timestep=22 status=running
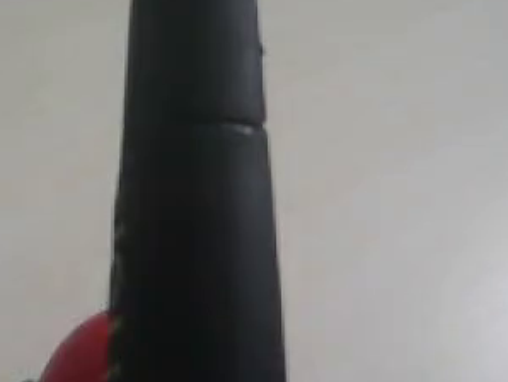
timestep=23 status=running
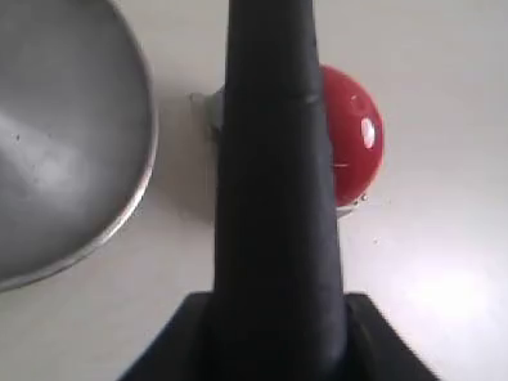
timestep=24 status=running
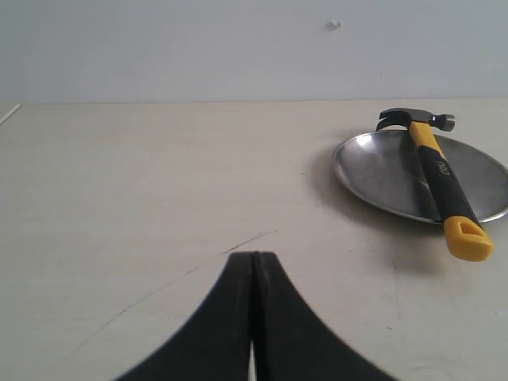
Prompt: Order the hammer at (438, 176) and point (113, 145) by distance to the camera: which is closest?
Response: The hammer at (438, 176)

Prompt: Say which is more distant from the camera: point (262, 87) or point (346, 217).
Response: Point (262, 87)

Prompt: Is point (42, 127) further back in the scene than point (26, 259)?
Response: Yes

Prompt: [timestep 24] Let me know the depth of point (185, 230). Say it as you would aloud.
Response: Forty-one centimetres

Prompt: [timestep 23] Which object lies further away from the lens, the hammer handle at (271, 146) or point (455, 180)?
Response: Point (455, 180)

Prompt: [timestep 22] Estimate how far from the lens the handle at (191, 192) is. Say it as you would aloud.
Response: Ten centimetres

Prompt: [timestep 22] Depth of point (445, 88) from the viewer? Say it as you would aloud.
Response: Fifty-seven centimetres

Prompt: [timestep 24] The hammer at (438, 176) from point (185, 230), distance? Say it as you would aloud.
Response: Twenty-six centimetres

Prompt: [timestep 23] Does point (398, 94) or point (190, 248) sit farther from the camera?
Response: Point (398, 94)

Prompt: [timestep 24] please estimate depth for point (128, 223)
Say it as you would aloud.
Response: Forty-two centimetres

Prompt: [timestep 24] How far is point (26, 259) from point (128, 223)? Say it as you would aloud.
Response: Nine centimetres

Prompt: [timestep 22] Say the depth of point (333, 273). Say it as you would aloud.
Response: Forty-three centimetres

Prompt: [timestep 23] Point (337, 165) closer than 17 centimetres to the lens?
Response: No

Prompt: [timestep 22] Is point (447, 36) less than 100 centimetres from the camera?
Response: Yes

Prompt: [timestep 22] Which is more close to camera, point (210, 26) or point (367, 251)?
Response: Point (210, 26)

